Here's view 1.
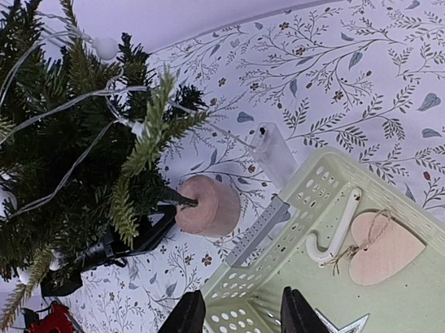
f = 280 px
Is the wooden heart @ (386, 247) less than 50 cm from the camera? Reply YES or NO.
YES

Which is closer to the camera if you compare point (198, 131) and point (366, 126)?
point (366, 126)

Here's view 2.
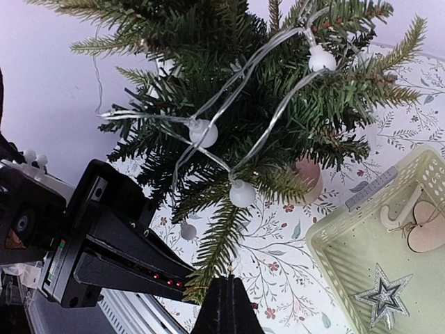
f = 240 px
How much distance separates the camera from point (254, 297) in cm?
32.4

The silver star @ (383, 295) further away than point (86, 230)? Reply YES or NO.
YES

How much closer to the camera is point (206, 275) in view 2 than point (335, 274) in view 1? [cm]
14.7

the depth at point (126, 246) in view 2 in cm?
11.9

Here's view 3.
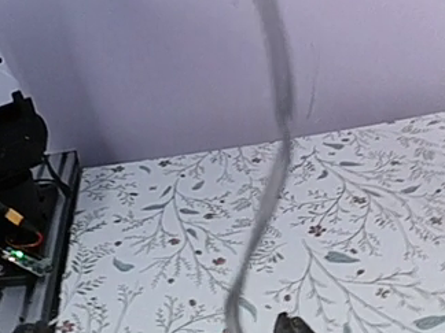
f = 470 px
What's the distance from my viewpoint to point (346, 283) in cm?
38.7

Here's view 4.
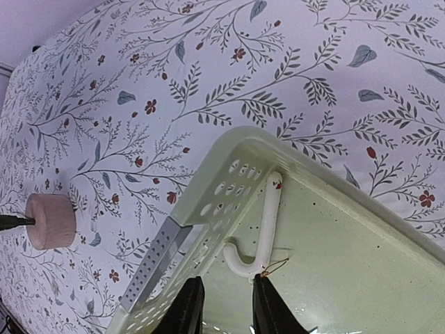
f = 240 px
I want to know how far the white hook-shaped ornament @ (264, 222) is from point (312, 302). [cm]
8.1

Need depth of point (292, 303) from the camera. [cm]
16.9

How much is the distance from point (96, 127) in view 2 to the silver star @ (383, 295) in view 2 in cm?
82.3

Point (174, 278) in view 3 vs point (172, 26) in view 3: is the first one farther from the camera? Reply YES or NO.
NO

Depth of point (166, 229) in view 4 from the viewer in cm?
12.5

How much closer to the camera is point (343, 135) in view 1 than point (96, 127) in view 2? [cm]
37.8

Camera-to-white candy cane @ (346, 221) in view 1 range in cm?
26.3

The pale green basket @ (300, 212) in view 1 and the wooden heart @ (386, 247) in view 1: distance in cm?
9.5

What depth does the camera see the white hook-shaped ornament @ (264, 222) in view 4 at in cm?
17.7

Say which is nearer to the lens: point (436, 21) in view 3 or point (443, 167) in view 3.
point (443, 167) in view 3

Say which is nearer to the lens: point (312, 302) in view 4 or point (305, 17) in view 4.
point (312, 302) in view 4

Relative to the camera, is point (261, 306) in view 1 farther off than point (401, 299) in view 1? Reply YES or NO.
YES

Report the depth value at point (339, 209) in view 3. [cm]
49.5

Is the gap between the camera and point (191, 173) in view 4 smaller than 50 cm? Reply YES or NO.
YES

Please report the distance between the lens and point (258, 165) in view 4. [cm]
16.3

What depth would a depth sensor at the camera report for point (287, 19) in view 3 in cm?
66.9

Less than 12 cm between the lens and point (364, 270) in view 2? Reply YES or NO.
NO

